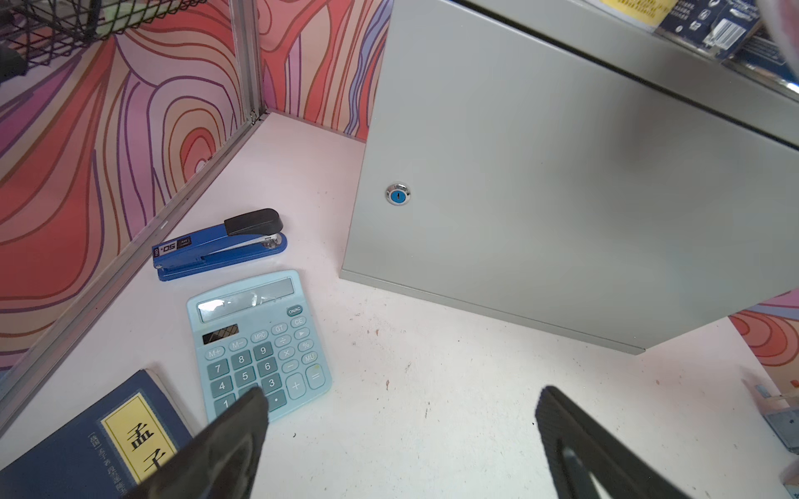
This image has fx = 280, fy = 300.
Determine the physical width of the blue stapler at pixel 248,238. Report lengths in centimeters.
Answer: ~5.3 centimeters.
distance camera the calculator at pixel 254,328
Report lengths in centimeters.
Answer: ~31.7 centimeters.
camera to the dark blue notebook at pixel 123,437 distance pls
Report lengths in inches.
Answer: ~9.6 inches.
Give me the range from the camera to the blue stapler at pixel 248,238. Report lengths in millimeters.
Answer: ~365 millimeters.
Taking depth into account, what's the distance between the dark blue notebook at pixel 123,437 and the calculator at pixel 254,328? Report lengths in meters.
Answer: ~0.126 meters.
